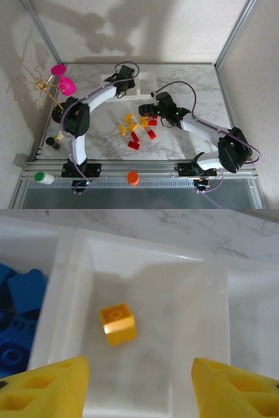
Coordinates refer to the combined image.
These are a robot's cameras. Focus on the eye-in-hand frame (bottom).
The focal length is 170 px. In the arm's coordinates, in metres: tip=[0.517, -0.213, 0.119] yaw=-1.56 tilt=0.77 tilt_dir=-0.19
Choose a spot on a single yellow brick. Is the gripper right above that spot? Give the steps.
Single yellow brick: at (118, 323)
Where the gripper would land: (124, 359)
Gap right in the picture ≈ -0.010 m
Gap up in the picture ≈ 0.036 m
Picture right, in the arm's axes = (cos(yaw), sin(yaw)) = (cos(-1.56), sin(-1.56)) = (0.011, -1.000)
Picture up, in the arm's axes = (-sin(yaw), cos(yaw)) = (1.000, 0.011)
Move = gap right × picture right + gap up × picture up = -0.010 × (0.011, -1.000) + 0.036 × (1.000, 0.011) = (0.036, 0.010) m
Goal = tip + move = (0.517, -0.213) + (0.036, 0.010) = (0.553, -0.203) m
Distance to move = √(0.036² + 0.010²) = 0.037 m
Lined up (within 0.02 m)? 0.037 ≥ 0.02, so no
